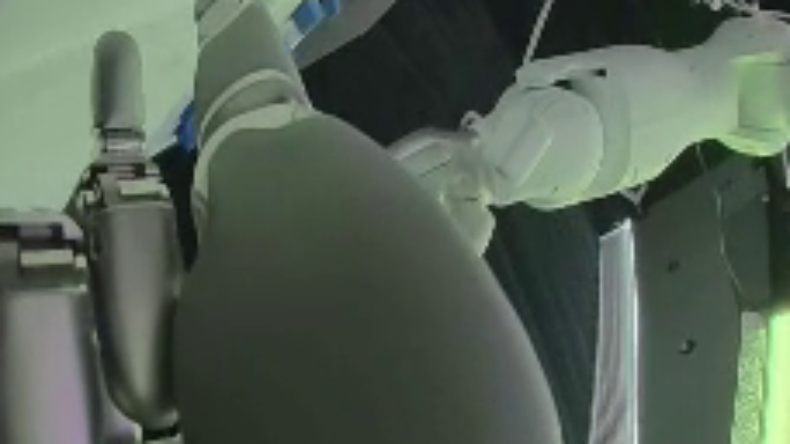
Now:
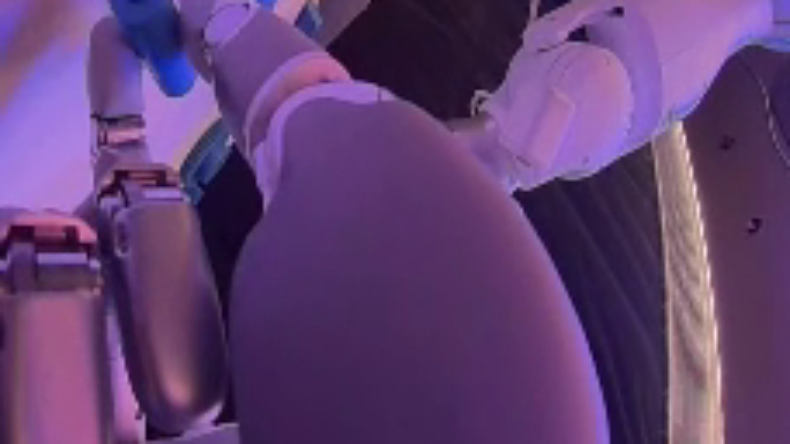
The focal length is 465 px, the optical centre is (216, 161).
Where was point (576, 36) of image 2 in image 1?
[562, 84]
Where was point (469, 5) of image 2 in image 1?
[451, 70]
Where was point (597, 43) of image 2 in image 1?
[579, 93]
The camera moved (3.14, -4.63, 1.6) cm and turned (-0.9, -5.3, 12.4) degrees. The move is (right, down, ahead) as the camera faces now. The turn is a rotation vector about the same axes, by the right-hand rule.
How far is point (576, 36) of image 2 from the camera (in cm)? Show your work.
In image 1: (562, 84)
Lens distortion: too large to triangulate
Depth ≈ 30.1 cm
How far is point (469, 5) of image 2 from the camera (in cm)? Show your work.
In image 1: (451, 70)
Lens distortion: too large to triangulate
Depth ≈ 163.1 cm
